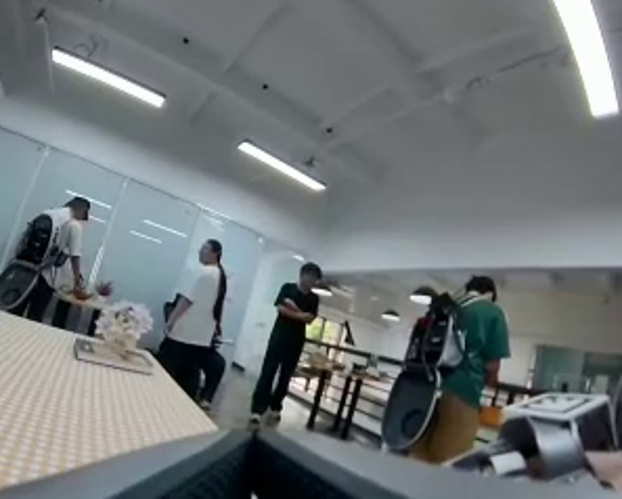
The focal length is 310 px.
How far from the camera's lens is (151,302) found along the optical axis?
3.565 m

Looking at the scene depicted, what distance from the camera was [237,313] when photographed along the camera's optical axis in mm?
4405

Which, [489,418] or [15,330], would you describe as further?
[489,418]

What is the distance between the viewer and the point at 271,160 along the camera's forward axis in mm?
3454

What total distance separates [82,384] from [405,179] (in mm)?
4618

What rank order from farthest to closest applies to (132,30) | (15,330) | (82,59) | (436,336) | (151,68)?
(151,68)
(132,30)
(82,59)
(436,336)
(15,330)

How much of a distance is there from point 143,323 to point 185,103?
3735mm

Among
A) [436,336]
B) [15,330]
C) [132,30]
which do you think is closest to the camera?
[15,330]

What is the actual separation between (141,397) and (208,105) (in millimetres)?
4069

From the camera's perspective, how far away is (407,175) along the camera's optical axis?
4.560 meters

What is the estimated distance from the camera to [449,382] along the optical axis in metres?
1.511

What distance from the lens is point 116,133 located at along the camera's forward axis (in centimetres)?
341.4

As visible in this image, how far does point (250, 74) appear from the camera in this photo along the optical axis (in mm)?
3408

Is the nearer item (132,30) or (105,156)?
(132,30)

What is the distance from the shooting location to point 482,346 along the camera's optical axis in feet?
5.050

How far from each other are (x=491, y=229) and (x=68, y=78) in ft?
17.526

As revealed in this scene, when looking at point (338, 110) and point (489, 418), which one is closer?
point (489, 418)

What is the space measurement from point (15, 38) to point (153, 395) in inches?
171.83

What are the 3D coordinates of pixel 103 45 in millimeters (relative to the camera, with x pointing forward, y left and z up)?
(2784, 2236, 2422)

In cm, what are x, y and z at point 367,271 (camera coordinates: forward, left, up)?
(460.1, -81.7, -31.1)

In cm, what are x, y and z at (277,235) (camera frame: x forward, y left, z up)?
(499.7, 52.2, 22.0)

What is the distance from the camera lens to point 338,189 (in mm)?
5607

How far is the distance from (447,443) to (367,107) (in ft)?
11.479
